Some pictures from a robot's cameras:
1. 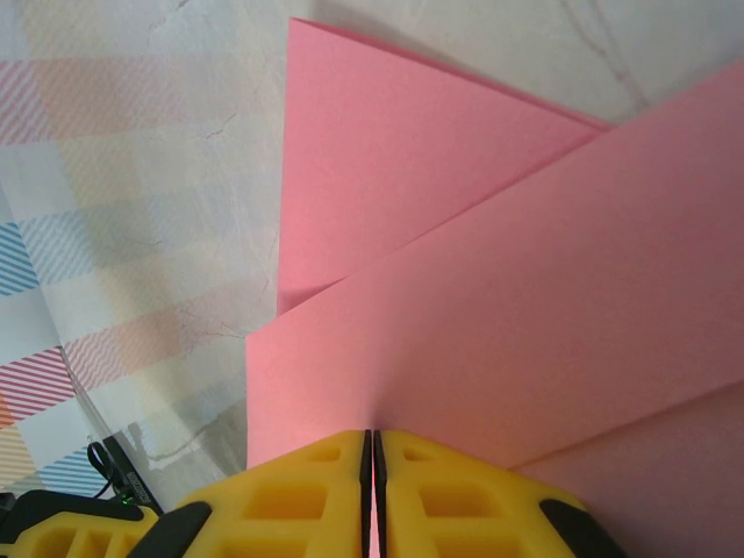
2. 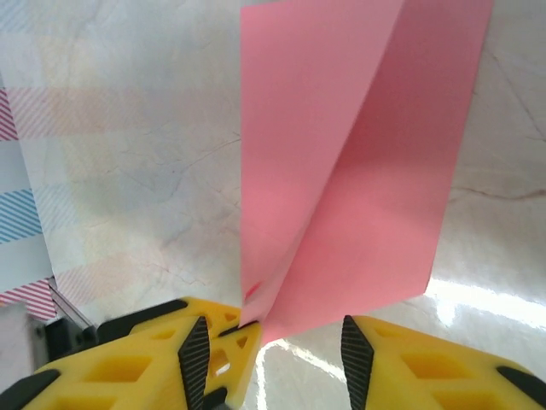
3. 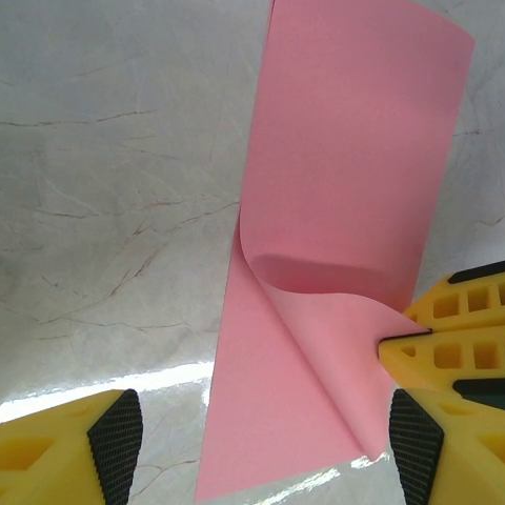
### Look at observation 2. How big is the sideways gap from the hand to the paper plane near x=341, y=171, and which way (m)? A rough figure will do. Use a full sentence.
The side offset from the fingertips to the paper plane near x=341, y=171 works out to 0.03m right.

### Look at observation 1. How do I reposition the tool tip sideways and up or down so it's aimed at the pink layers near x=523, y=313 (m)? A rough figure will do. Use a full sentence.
The horizontal and vertical correction to target the pink layers near x=523, y=313 is 0.02m right and 0.04m up.

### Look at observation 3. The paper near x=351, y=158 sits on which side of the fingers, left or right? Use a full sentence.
Compared with the jaws, the paper near x=351, y=158 is off to the right.

